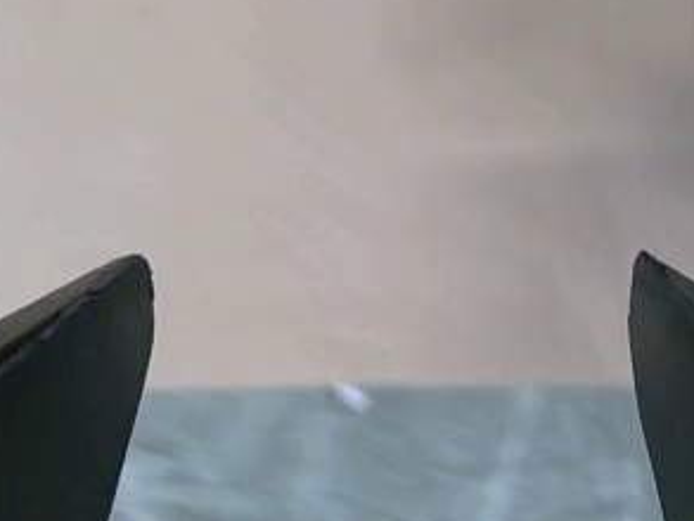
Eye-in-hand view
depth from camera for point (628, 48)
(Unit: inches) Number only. 7.7
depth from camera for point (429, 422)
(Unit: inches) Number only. 10.0
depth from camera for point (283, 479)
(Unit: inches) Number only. 11.0
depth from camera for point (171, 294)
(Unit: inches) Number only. 10.5
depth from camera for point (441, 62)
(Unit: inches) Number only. 8.3
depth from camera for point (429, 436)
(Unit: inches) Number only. 10.1
